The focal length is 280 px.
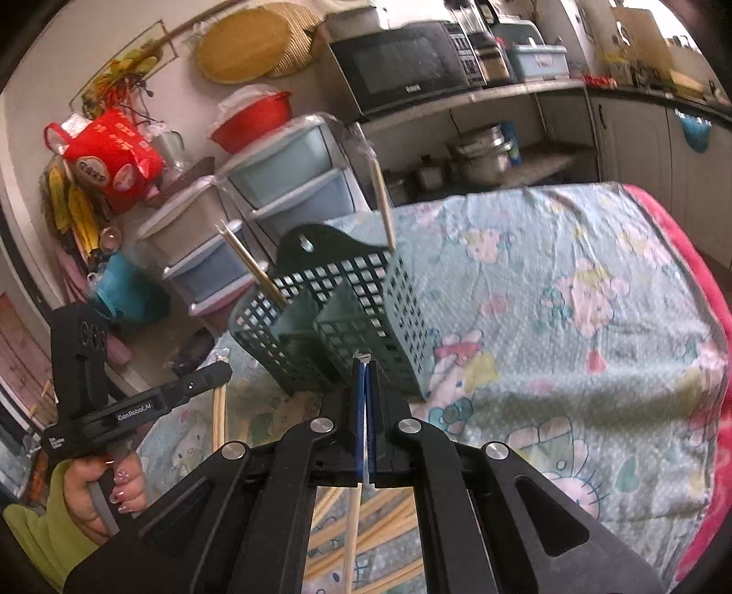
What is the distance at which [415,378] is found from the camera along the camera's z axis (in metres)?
0.226

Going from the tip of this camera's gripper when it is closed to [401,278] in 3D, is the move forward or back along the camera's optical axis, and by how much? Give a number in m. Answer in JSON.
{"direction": "forward", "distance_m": 0.095}

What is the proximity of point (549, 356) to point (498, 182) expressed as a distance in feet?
2.755

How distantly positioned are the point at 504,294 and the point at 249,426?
13.26 inches

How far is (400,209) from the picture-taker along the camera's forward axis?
617 mm

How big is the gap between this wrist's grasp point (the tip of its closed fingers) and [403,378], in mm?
112

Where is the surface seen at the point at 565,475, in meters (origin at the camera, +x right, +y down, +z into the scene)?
(0.142, 0.123, 0.129)

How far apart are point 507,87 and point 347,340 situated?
0.993 m

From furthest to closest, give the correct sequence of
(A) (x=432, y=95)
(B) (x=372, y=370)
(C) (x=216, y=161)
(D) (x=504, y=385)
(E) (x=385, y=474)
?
(C) (x=216, y=161) → (A) (x=432, y=95) → (D) (x=504, y=385) → (B) (x=372, y=370) → (E) (x=385, y=474)

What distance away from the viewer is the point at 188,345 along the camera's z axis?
1077mm

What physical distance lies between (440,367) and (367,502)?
0.466 feet

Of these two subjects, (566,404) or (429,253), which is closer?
(566,404)

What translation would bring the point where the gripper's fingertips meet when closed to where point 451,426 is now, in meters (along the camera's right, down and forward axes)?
(0.071, 0.067, 0.077)

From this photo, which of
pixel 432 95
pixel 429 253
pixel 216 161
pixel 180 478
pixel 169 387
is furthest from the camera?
pixel 216 161

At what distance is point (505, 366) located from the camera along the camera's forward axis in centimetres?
22.4

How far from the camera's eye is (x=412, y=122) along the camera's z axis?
0.997 metres

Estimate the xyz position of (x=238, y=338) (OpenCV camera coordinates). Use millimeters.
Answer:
(-129, 39, 268)

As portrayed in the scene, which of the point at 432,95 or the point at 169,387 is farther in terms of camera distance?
the point at 432,95

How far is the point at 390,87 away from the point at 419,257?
22.31 inches

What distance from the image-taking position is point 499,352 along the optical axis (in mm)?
239

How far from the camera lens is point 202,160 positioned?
2.240 feet

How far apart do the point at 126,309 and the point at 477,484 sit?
1.256m

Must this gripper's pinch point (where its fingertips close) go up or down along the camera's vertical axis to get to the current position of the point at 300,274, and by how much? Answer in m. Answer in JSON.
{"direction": "up", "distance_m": 0.063}

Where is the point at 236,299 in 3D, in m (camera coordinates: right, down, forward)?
(-0.409, -0.002, 0.842)

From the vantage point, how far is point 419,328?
24.9cm

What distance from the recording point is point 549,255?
30.3 centimetres

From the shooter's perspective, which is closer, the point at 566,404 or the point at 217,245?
the point at 566,404
